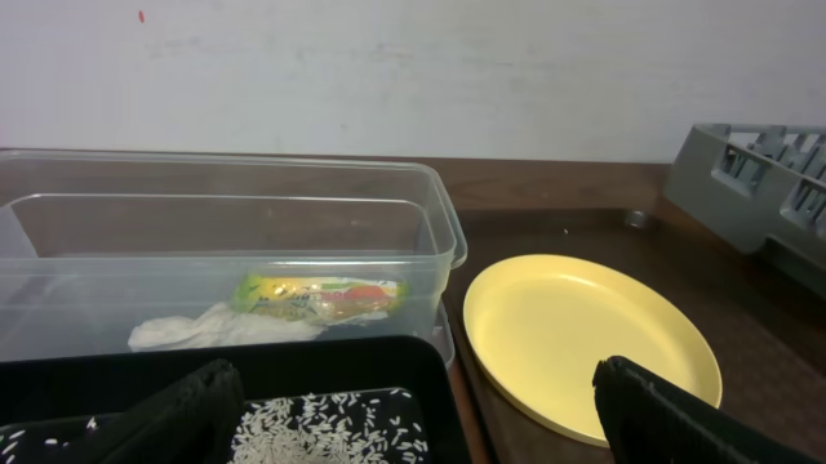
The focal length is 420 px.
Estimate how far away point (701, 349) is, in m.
0.305
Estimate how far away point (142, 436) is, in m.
0.066
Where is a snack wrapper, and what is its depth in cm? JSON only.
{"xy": [316, 300], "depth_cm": 30.1}
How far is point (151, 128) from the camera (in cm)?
53.2
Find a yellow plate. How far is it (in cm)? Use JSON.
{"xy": [560, 313], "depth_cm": 35.0}
